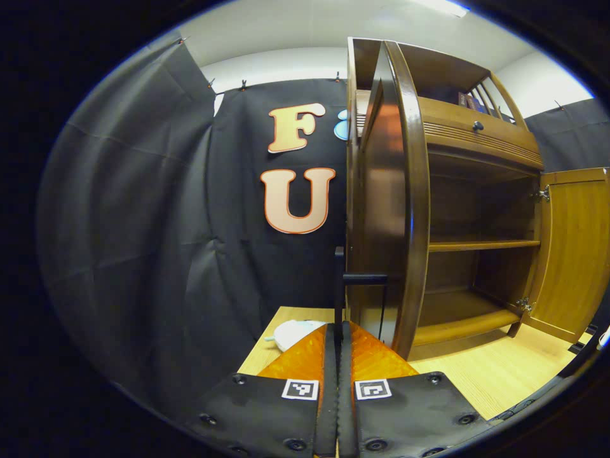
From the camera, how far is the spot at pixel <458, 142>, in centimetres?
Approx. 29.1 cm.
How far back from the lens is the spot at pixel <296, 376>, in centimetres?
Approx. 6.9 cm.
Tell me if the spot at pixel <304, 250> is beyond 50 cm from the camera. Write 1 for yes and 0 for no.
1
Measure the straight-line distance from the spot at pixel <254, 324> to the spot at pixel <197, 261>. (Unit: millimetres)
Approx. 482 mm.
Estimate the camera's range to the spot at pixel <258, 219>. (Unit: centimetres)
Approx. 92.3 cm.
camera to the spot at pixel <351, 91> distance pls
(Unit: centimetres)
Approx. 37.6 cm.
